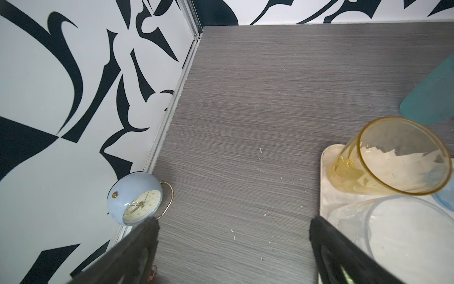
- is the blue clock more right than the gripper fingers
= no
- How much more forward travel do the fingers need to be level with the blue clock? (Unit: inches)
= 5.2
